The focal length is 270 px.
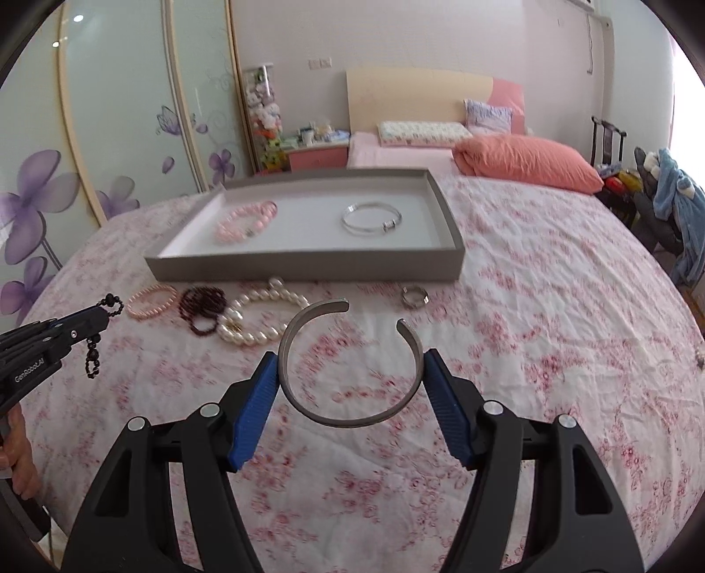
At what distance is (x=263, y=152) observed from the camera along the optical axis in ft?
6.405

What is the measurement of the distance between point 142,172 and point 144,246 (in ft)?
3.377

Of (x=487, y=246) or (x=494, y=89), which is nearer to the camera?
(x=487, y=246)

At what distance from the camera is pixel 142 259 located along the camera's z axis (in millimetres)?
304

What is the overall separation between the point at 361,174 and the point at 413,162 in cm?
116.3

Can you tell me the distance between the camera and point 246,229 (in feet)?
1.038

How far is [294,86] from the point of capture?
1709 millimetres

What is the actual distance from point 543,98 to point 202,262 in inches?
109.82

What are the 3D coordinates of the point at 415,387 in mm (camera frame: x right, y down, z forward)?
(28, 45, 114)

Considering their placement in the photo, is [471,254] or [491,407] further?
[471,254]

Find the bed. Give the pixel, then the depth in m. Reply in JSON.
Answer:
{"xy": [551, 335], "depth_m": 0.170}

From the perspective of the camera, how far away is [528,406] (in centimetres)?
13.3

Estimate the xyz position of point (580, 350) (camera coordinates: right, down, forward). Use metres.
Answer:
(0.180, 0.050, 0.153)

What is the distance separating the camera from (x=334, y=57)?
60.71 inches

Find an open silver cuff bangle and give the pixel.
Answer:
(348, 366)

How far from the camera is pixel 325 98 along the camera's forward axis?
1.784 metres

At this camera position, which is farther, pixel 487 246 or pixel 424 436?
pixel 487 246

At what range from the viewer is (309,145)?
177.7 cm

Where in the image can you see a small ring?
[415, 296]
